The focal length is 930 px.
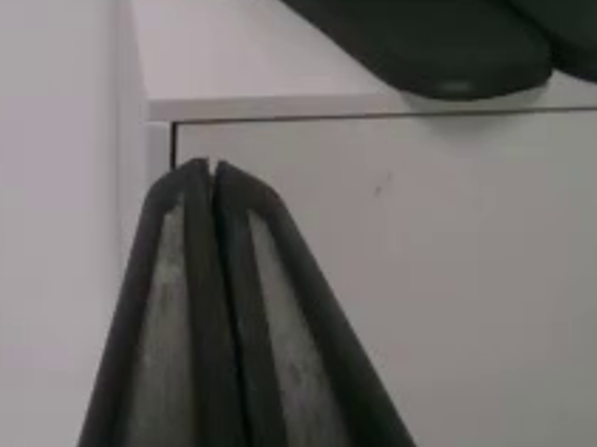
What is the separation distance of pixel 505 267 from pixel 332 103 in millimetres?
101

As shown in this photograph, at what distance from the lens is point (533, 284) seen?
35.4cm

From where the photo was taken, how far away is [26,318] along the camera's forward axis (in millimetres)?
606

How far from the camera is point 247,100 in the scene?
0.276 metres

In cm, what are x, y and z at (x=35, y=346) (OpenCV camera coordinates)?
(-18.4, 8.6, 62.3)

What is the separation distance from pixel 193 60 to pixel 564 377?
0.205 meters

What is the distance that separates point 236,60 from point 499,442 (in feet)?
0.697

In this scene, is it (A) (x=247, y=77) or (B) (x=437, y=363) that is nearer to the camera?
(A) (x=247, y=77)

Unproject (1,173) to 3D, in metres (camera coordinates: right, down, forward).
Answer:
(-0.180, -0.030, 0.538)

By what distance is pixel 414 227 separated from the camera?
0.323 meters

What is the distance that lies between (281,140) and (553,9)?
0.343 feet

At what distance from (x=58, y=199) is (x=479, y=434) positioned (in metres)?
0.290

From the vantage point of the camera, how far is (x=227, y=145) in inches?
11.13

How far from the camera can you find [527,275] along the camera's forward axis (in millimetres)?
350

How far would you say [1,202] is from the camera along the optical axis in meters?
0.550

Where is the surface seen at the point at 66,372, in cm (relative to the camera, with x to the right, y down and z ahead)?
(-16.7, 10.6, 64.3)

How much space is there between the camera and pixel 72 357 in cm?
63.4

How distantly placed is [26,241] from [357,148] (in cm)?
33.6

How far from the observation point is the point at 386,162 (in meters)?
0.303
